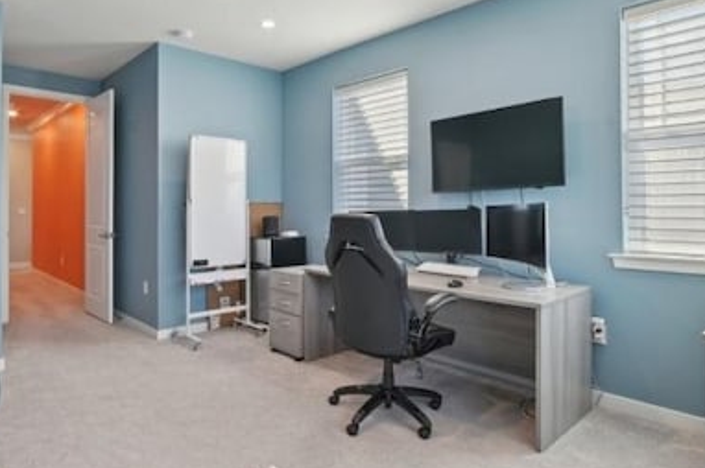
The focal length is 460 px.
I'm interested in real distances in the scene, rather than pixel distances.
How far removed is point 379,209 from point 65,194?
5308 mm

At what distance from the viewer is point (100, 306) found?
479 centimetres

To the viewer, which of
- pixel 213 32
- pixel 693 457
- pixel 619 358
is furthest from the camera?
pixel 213 32

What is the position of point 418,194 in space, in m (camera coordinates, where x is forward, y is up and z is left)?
(3.89, 0.34, -0.51)

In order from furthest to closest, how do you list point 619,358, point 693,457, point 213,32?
1. point 213,32
2. point 619,358
3. point 693,457

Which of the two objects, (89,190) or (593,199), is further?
(89,190)

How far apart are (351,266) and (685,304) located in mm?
1773

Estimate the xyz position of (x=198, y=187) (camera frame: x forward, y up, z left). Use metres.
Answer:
(4.07, 0.44, 1.42)

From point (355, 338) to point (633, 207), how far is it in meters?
1.78

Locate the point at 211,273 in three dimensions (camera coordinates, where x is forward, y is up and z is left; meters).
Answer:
(4.21, -0.36, 1.33)

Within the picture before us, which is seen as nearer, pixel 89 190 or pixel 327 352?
pixel 327 352

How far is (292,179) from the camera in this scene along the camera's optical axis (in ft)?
16.3

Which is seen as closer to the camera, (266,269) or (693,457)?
(693,457)

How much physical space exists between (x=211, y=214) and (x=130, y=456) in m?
2.38

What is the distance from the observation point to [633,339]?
9.37 ft

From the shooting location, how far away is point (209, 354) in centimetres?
374

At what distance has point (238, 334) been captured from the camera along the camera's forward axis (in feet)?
14.3

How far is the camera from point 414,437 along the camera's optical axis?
252 centimetres

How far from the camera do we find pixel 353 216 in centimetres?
249

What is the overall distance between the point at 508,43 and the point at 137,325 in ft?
13.4

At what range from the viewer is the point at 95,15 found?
11.0 ft

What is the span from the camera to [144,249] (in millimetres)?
4353

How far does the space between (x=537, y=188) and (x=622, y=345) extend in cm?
103
